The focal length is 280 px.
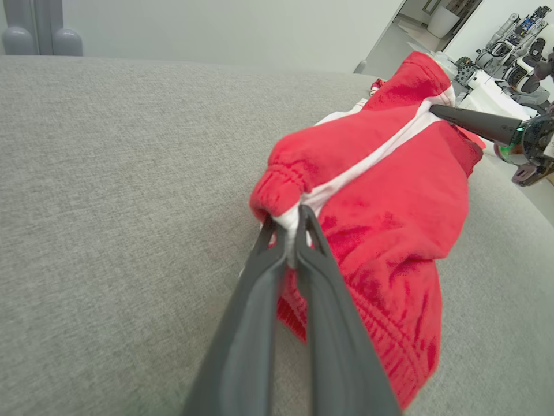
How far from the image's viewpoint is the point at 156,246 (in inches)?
5.68

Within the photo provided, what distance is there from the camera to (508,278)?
27.7 cm

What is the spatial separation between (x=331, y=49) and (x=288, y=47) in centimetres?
19.9

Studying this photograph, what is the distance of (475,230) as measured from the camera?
0.297 meters

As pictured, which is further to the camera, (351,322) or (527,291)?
(527,291)

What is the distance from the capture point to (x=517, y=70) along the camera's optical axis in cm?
225.1

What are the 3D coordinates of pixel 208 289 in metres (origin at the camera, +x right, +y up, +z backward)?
(-0.034, -0.040, -0.142)

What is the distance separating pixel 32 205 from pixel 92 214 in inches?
1.03

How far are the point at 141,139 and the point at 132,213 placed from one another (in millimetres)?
61

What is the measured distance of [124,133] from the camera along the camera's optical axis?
0.184 meters

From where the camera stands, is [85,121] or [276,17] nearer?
[85,121]

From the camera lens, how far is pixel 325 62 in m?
0.907

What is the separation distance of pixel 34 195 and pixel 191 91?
0.154 meters

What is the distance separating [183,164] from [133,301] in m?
0.091

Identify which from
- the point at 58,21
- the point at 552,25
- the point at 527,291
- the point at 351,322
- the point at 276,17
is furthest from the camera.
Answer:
the point at 552,25

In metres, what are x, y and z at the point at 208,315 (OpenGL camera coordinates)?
(-0.032, -0.051, -0.135)

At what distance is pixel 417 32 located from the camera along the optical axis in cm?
384.5

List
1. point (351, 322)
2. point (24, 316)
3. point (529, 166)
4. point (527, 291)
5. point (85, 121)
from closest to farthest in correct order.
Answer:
1. point (351, 322)
2. point (24, 316)
3. point (85, 121)
4. point (529, 166)
5. point (527, 291)

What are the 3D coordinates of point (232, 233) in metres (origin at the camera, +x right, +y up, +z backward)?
(-0.026, -0.015, -0.167)

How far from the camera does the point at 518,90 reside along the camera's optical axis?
2.257 m

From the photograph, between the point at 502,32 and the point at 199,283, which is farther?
the point at 502,32

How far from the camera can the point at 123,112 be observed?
19.6 cm
